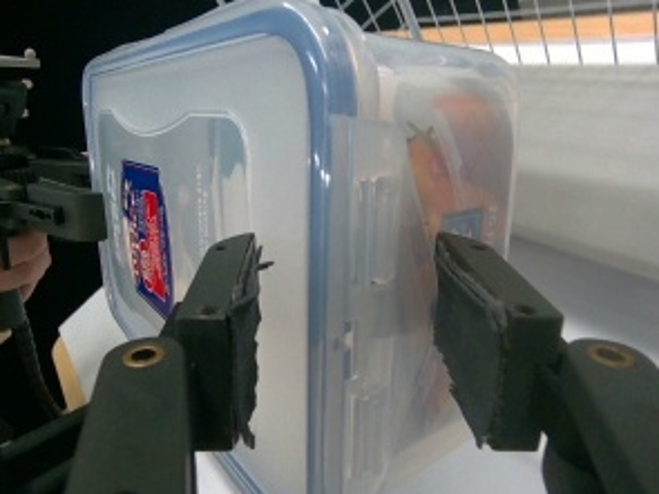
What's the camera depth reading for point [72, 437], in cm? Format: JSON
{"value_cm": 6.1}
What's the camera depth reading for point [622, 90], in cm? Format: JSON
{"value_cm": 33.9}
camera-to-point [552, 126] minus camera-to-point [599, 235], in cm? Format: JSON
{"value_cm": 7.0}
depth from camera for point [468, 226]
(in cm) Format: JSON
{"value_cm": 11.3}
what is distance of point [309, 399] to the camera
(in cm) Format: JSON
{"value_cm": 9.2}
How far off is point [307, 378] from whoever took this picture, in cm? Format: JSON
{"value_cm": 9.1}
